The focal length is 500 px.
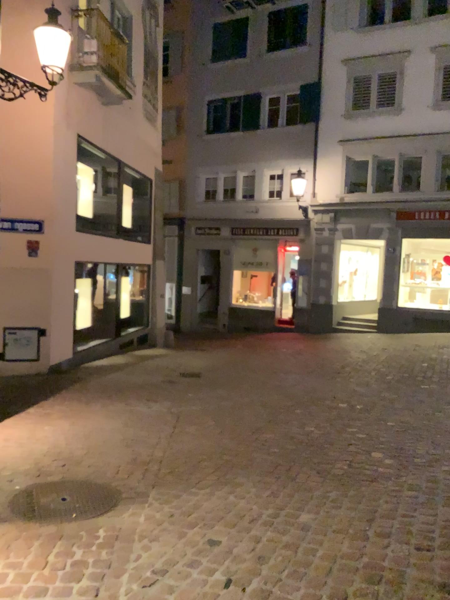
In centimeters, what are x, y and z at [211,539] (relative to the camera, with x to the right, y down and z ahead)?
(-7, 129, 264)

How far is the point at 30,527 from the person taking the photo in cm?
279

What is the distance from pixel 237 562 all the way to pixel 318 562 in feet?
1.28

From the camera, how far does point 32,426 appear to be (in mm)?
4754

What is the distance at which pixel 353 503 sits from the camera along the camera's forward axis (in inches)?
116

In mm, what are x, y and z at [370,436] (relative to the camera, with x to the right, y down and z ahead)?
(1250, 1219, 4289)

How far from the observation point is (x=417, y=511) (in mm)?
2820

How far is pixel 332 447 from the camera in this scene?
4059mm

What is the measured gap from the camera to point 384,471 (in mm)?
3461

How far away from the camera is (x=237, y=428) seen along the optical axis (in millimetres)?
4789

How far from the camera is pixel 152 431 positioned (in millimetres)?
4766

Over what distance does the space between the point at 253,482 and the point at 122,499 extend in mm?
872

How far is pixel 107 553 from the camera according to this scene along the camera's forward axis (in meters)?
2.54

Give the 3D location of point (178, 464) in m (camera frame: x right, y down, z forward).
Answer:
(-0.35, 1.31, 3.85)
